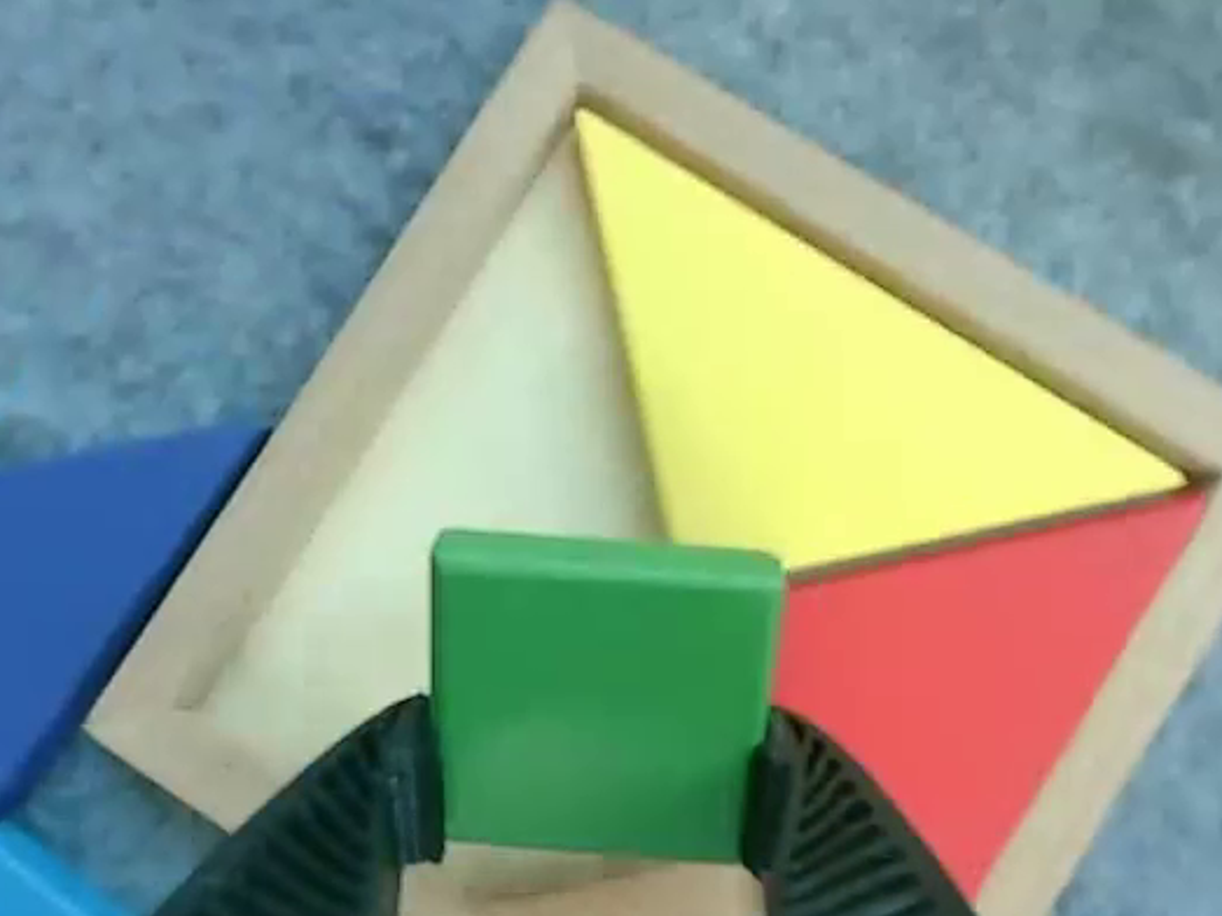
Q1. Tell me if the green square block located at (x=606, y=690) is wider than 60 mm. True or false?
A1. false

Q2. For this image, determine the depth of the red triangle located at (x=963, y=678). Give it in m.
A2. approx. 0.139 m

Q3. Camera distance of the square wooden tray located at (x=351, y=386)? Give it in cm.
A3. approx. 14.6 cm

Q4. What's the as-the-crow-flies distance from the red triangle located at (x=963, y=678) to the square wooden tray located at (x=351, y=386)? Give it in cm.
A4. approx. 9.1 cm

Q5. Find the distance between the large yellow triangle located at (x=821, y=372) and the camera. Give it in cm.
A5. approx. 14.4 cm

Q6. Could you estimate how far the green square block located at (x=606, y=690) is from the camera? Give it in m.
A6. approx. 0.109 m

